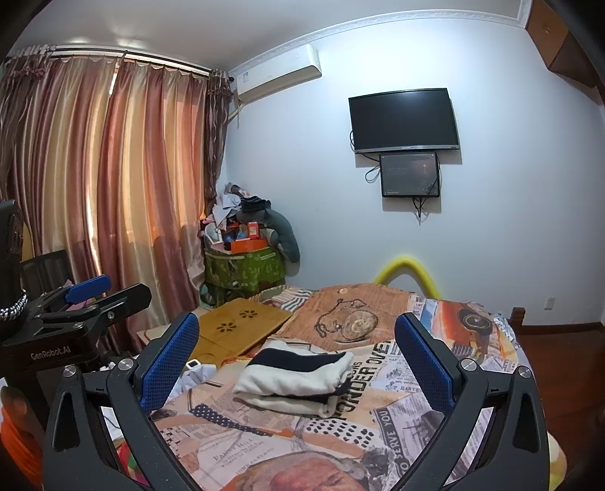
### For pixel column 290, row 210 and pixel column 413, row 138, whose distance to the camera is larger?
pixel column 290, row 210

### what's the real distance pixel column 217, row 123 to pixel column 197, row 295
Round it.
161 cm

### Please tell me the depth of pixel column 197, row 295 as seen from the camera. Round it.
175 cm

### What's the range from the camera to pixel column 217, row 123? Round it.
193 cm

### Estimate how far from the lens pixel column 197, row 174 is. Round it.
190 cm

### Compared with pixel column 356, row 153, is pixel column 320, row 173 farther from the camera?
yep

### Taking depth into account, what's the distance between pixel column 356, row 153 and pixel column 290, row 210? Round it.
72 cm

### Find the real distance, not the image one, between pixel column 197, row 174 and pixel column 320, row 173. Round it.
110 cm

